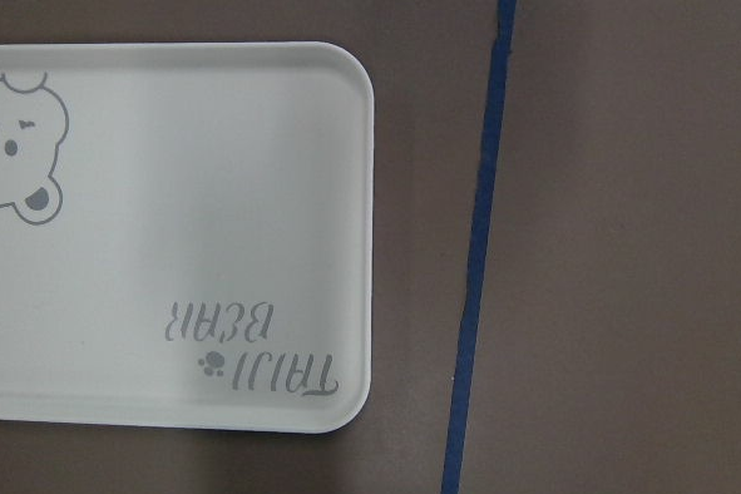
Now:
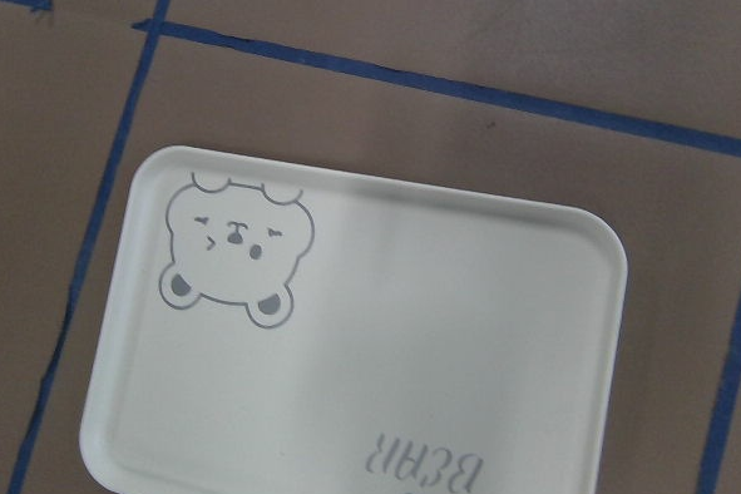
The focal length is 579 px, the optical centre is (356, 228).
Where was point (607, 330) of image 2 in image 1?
[367, 159]
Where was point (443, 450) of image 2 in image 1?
[235, 305]
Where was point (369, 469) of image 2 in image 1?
[168, 338]
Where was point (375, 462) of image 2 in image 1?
[173, 330]
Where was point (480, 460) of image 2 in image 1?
[271, 306]
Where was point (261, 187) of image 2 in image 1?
[2, 77]
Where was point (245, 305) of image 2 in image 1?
[12, 205]
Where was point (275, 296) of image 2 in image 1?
[41, 190]
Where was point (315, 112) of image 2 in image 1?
out of view
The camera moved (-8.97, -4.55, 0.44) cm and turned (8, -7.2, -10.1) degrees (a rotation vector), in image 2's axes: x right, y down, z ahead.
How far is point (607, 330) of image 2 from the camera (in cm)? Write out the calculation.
Match in image 1: (367, 159)
Lens distortion: small
Corrected for the turn = (367, 159) rotated by (-8, 7.2, 10.1) degrees = (445, 249)
Disparity in x = 445 - 607 = -162 px
Pixels from centre = 445 - 356 = 89 px
Depth = (focal length · move right - pixels from centre · move ahead) / disparity = (579 · (-8.97) - 89 · 0.44) / (-162) = (-5193.63 - 39.16) / (-162) = -5232.79 / (-162) = 32.3 cm
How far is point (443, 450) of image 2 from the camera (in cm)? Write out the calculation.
Match in image 1: (235, 305)
Lens distortion: small
Corrected for the turn = (235, 305) rotated by (-8, 7.2, 10.1) degrees = (288, 370)
Disparity in x = 288 - 443 = -155 px
Pixels from centre = 288 - 356 = -68 px
Depth = (focal length · move right - pixels from centre · move ahead) / disparity = (579 · (-8.97) - (-68) · 0.44) / (-155) = (-5193.63 - (-29.92)) / (-155) = -5163.71 / (-155) = 33.3 cm
